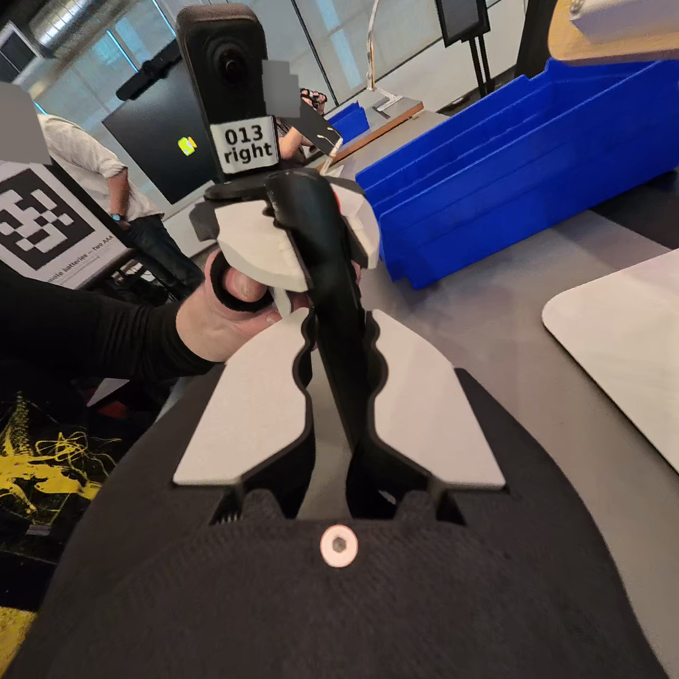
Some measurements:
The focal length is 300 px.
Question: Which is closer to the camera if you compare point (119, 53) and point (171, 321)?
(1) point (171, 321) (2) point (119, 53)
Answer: 1

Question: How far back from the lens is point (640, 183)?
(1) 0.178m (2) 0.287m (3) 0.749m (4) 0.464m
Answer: 2

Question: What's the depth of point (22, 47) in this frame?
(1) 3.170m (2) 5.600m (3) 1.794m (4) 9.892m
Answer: 1

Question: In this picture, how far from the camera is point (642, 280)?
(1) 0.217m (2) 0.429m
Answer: 1

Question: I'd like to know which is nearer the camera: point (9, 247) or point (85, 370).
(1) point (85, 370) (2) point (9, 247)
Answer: 1

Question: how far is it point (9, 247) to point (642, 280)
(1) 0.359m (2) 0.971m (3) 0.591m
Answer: 2

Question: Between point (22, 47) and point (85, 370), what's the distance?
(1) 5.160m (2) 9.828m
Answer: 1

